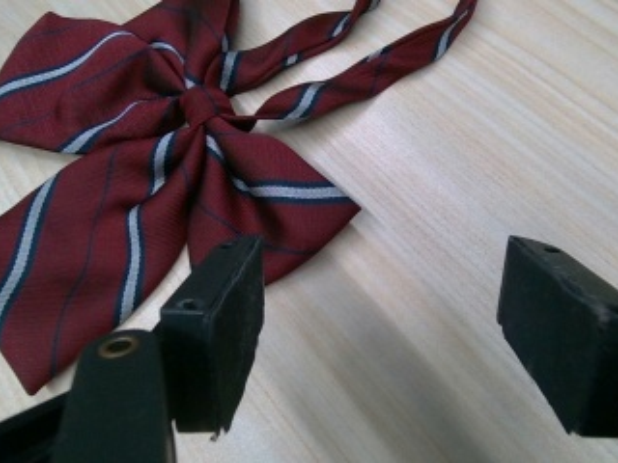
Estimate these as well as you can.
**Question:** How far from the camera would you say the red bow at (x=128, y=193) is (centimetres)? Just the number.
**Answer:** 14.6

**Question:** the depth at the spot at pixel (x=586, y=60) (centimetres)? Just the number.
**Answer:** 14.6

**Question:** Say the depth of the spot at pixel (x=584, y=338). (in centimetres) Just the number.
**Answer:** 6.5

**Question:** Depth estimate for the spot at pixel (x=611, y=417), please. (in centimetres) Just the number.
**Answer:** 6.5

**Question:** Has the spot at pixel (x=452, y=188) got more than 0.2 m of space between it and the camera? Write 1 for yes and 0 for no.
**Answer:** 0

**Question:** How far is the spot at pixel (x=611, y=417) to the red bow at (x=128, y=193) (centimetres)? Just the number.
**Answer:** 14.4

